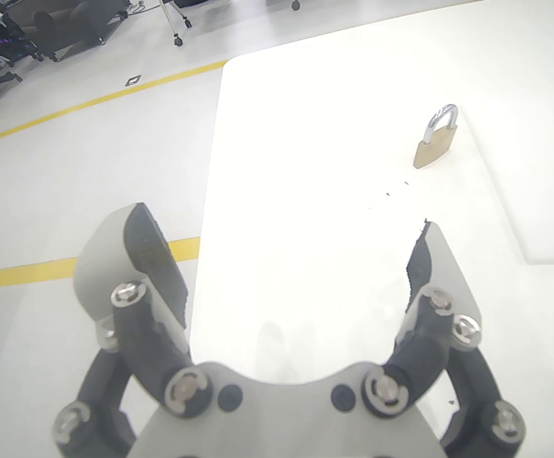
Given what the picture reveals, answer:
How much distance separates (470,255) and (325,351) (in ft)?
0.48

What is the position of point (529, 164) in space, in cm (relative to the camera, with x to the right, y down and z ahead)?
(25.1, -6.3, 24.2)

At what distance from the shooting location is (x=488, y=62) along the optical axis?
319 mm

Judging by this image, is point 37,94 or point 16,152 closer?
point 16,152

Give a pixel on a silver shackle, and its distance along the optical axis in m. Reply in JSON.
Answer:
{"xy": [429, 127], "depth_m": 0.235}

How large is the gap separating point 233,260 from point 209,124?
1609 mm

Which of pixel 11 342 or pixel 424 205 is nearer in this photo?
pixel 424 205

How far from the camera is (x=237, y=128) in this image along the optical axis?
380 millimetres

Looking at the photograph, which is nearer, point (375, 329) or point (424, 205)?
point (375, 329)

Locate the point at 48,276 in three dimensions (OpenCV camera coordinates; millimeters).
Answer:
(-1171, 243, 1416)

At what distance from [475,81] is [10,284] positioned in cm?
210.3

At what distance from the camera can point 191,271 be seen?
111.6cm

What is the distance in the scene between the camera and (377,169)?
0.29 m

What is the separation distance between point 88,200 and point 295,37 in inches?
72.06

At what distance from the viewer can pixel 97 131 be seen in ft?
6.75

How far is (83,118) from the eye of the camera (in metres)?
2.25

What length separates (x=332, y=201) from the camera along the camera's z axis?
0.929 ft

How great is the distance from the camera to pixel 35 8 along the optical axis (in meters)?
3.02
